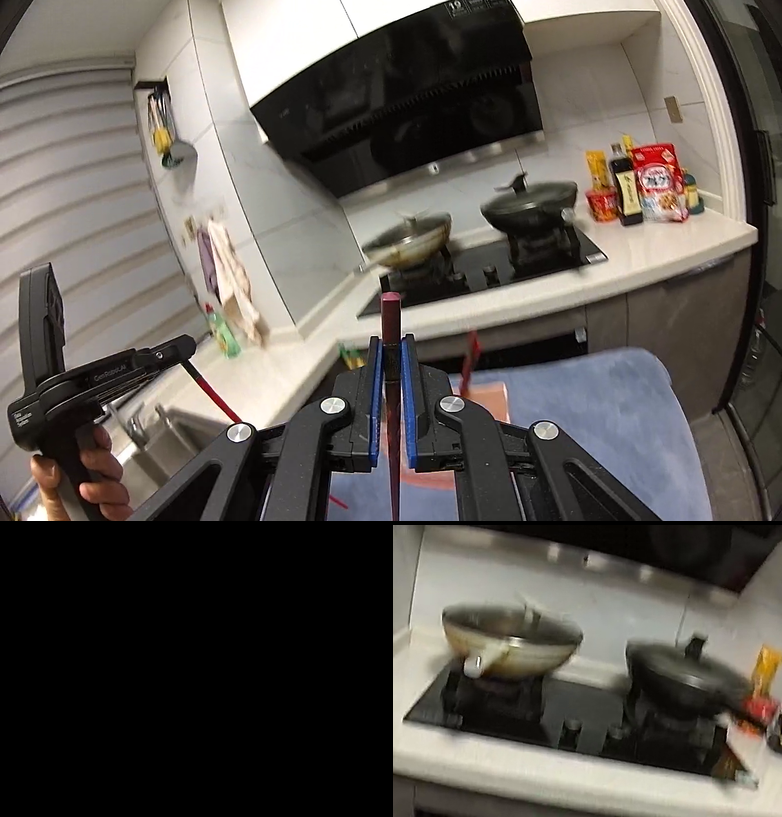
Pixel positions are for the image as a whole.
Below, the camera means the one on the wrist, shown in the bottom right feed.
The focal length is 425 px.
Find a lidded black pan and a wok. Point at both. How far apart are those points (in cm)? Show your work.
Lidded black pan: at (684, 677), depth ≈ 86.8 cm
Wok: at (516, 643), depth ≈ 80.8 cm
Difference in the image plane ≈ 34.6 cm
Depth difference = 86.8 - 80.8 = 6.0 cm
Straight-line distance = √(difference in the image plane² + depth difference²) = √(34.6² + 6.0²) = 35.1 cm
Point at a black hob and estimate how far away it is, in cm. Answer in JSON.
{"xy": [563, 719], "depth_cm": 86.7}
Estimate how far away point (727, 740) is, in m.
1.055
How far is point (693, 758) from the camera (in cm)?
92.6
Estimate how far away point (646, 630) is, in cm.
122.4
